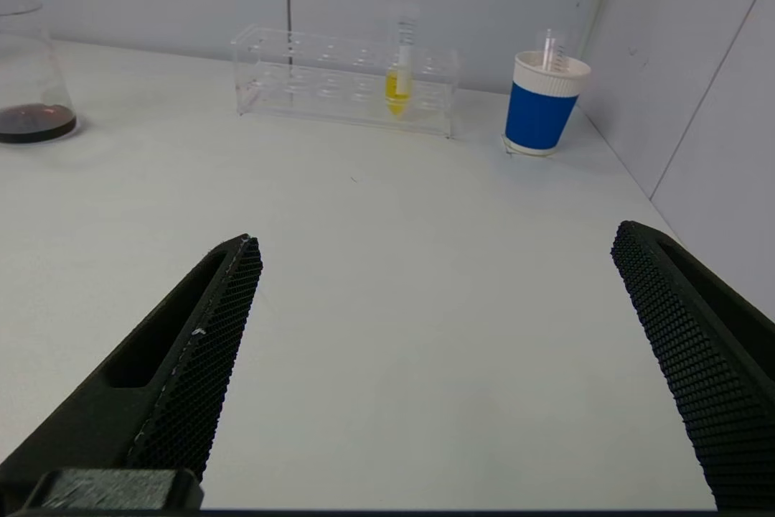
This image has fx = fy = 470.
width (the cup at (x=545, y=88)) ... 6.4 cm
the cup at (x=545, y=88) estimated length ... 9.1 cm
